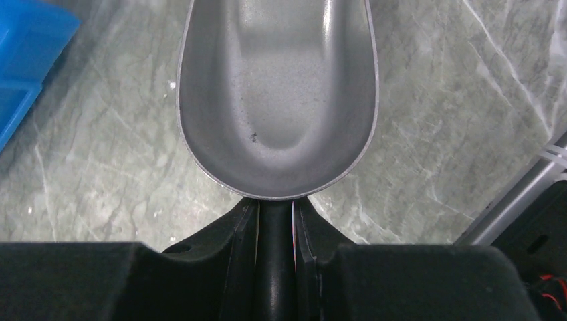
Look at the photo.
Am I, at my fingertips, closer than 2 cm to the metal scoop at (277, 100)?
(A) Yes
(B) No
B

